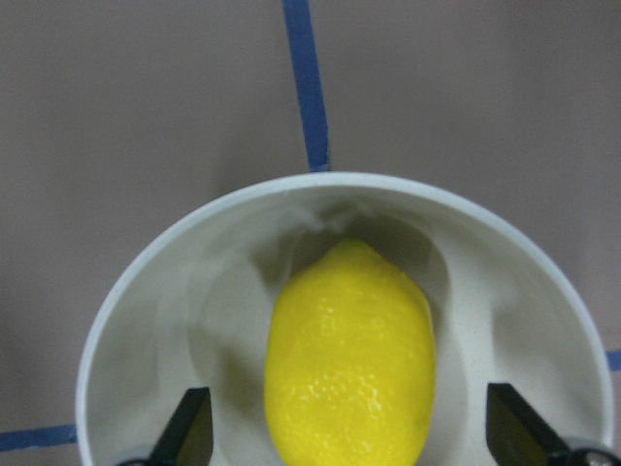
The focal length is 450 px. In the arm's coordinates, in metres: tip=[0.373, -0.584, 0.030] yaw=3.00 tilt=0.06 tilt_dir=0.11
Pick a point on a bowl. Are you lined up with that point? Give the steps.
Bowl: pixel (147, 320)
Spot straight below the gripper: (345, 395)
Offset right in the image ≈ -0.062 m
Offset up in the image ≈ 0.033 m
Image right, in the arm's axes = (cos(yaw), sin(yaw)) = (cos(3.00), sin(3.00)) = (-0.990, 0.141)
Image up, in the arm's axes = (-sin(yaw), cos(yaw)) = (-0.141, -0.990)
Move = offset right · image right + offset up · image up = -0.062 · (-0.990, 0.141) + 0.033 · (-0.141, -0.990) = (0.057, -0.041) m
Goal = tip + move = (0.373, -0.584) + (0.057, -0.041) = (0.430, -0.625) m
Distance to move = √(0.057² + (-0.041)²) = 0.070 m
Lined up (within 0.02 m)? 0.070 ≥ 0.02, so no
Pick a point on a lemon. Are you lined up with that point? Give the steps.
Lemon: pixel (349, 362)
Spot straight below the gripper: (345, 395)
Offset right in the image ≈ 0.002 m
Offset up in the image ≈ 0.021 m
Image right, in the arm's axes = (cos(yaw), sin(yaw)) = (cos(3.00), sin(3.00)) = (-0.990, 0.141)
Image up, in the arm's axes = (-sin(yaw), cos(yaw)) = (-0.141, -0.990)
Move = offset right · image right + offset up · image up = 0.002 · (-0.990, 0.141) + 0.021 · (-0.141, -0.990) = (-0.005, -0.021) m
Goal = tip + move = (0.373, -0.584) + (-0.005, -0.021) = (0.368, -0.605) m
Distance to move = √((-0.005)² + (-0.021)²) = 0.022 m
Lined up (within 0.02 m)? 0.022 ≥ 0.02, so no
